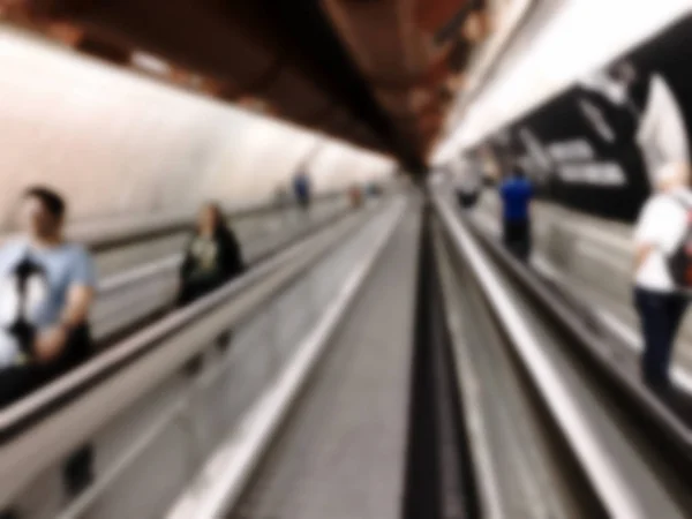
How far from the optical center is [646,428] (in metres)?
3.62

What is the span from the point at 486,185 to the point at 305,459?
16.7 metres

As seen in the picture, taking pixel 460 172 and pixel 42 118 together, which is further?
pixel 460 172

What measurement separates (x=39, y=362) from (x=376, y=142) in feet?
79.3

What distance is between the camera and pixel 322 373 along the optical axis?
6.01 m

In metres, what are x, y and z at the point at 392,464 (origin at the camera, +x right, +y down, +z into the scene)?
(0.24, 1.05, 4.09)

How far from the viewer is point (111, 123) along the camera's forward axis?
7.61 meters

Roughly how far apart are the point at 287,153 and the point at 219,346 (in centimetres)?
1094

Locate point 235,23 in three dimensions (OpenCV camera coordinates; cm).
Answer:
(-86, -184, 626)

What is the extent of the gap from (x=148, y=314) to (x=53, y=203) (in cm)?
404

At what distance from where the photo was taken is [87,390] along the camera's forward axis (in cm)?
205

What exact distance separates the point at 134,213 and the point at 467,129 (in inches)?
562

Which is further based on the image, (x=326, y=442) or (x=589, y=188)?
(x=589, y=188)

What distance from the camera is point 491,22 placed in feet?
28.1

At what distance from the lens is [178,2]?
524 centimetres

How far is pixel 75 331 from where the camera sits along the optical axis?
361cm

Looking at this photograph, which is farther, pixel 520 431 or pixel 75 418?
pixel 520 431

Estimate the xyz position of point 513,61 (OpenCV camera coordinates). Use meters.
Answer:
(2.21, -2.60, 10.52)

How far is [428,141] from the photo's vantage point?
3145 cm

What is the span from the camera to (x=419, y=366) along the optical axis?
6.57 meters

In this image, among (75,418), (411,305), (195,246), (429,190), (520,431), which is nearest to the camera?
(75,418)

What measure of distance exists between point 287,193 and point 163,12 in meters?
12.0

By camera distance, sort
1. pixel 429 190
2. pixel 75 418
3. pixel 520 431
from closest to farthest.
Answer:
pixel 75 418, pixel 520 431, pixel 429 190
